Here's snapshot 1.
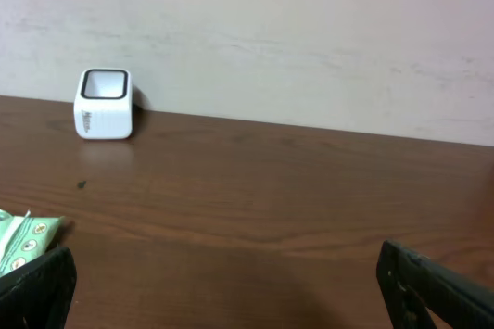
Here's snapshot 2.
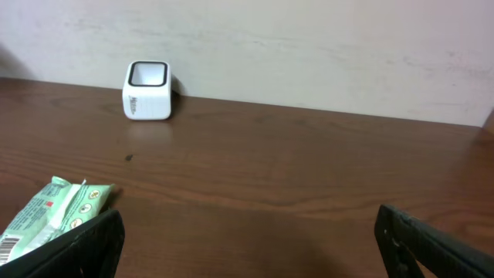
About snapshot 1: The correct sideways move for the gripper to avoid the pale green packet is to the right.
